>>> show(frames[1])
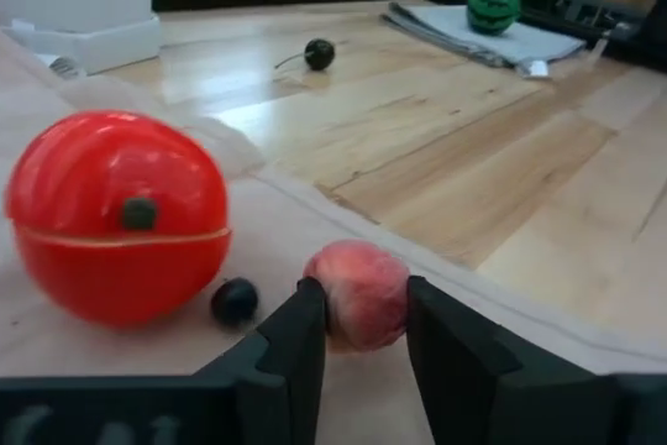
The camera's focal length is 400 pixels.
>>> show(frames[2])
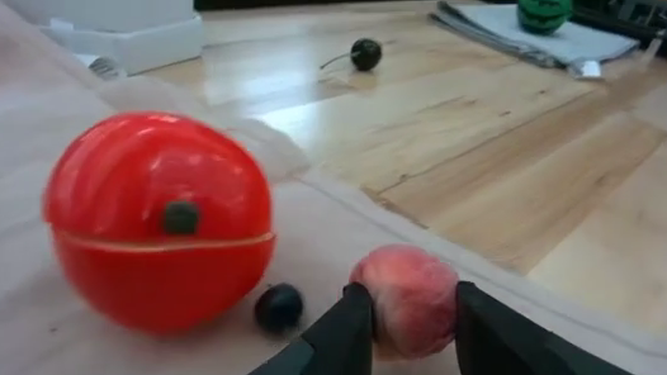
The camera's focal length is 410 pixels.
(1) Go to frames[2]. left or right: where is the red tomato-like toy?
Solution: left
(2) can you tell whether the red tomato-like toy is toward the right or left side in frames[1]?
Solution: left
